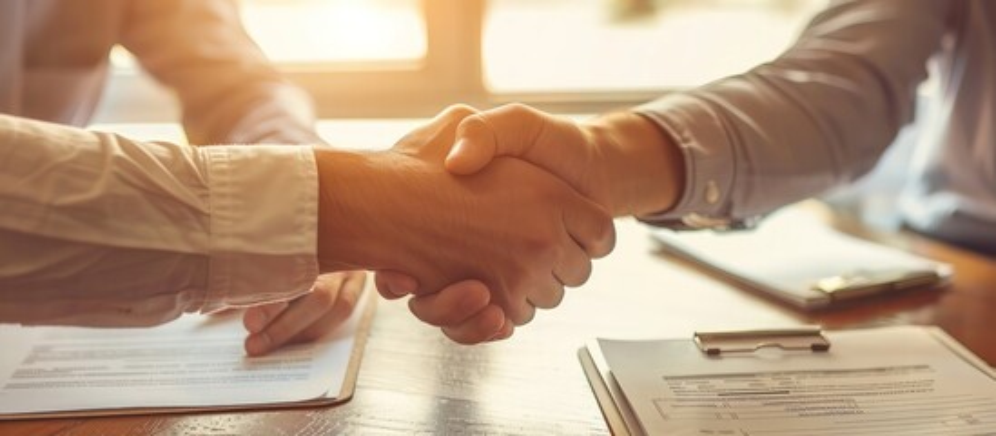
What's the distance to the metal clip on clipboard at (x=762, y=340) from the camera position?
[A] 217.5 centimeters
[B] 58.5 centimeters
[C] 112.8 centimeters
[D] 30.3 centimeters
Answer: [C]
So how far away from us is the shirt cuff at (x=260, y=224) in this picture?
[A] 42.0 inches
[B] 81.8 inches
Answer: [A]
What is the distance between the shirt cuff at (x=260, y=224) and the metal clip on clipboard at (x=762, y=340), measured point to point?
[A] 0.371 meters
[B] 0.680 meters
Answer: [A]
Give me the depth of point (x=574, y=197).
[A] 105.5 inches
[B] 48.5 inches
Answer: [B]
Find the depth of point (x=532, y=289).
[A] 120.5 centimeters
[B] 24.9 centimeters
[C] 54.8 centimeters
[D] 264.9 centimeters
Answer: [A]
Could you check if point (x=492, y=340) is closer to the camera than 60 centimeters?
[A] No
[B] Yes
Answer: [A]
